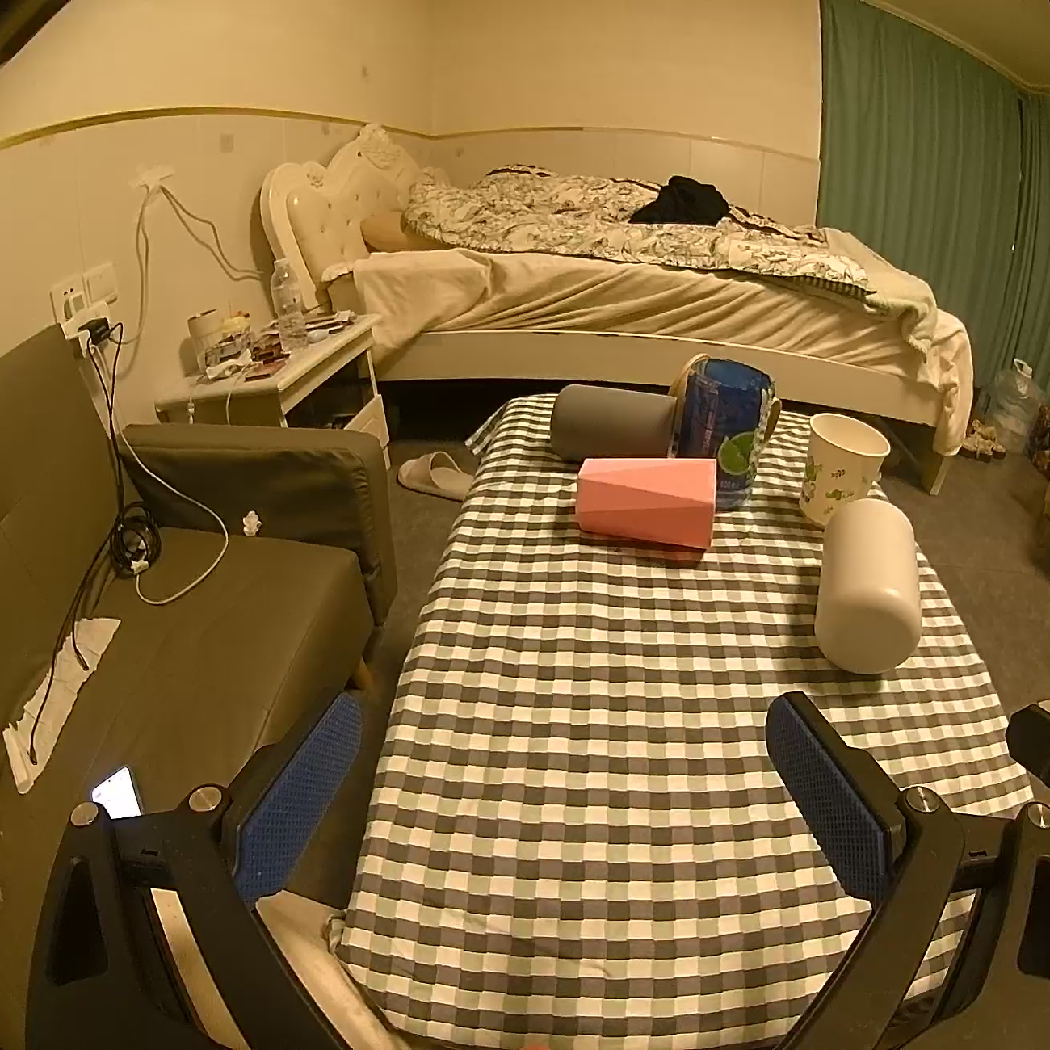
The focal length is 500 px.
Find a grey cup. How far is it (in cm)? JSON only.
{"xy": [613, 422], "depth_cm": 39.8}
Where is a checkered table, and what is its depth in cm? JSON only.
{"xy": [581, 768], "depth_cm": 23.2}
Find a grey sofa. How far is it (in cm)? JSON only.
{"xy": [177, 606], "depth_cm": 56.9}
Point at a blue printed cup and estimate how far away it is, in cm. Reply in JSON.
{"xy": [722, 433], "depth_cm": 35.2}
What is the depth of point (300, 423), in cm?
107.7
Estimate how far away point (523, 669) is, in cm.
28.0
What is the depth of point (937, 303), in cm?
216.1
